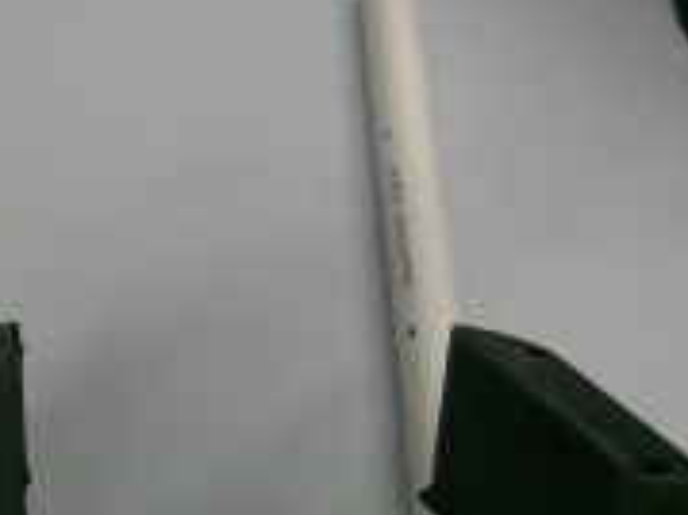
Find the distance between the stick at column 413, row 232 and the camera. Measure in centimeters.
17.9 centimeters

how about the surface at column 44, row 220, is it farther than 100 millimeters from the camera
Yes

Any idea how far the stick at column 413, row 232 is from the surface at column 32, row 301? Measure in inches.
3.1 inches

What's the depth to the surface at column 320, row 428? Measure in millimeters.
163 millimeters

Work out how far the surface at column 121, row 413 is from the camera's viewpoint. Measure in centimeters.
15.6 centimeters

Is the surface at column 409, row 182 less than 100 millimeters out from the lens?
No

